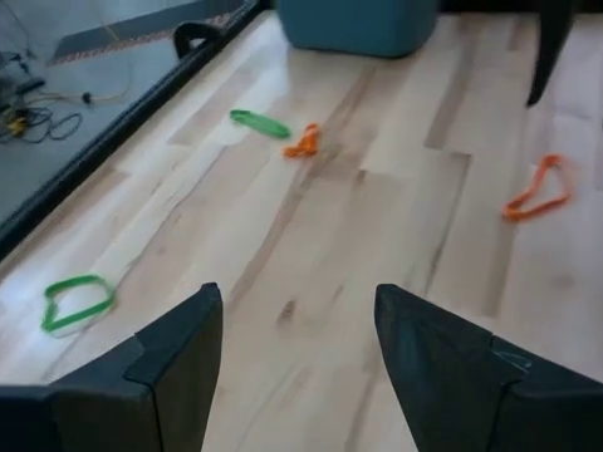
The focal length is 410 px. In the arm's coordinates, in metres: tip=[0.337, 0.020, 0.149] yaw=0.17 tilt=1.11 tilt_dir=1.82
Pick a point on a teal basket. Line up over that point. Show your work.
Teal basket: pixel (367, 26)
Going straight down, the gripper lands: below the image
Error right in the image ≈ 0.090 m
Error up in the image ≈ 0.420 m
Image right, in the arm's axes = (cos(yaw), sin(yaw)) = (cos(0.17), sin(0.17)) = (0.986, 0.169)
Image up, in the arm's axes = (-sin(yaw), cos(yaw)) = (-0.169, 0.986)
Move = error right × image right + error up × image up = 0.090 × (0.986, 0.169) + 0.420 × (-0.169, 0.986) = (0.018, 0.429) m
Target = tip + move = (0.337, 0.020) + (0.018, 0.429) = (0.355, 0.449) m
Distance to move = √(0.018² + 0.429²) = 0.429 m
Lined up already (within 0.02 m)? 0.429 ≥ 0.02, so no
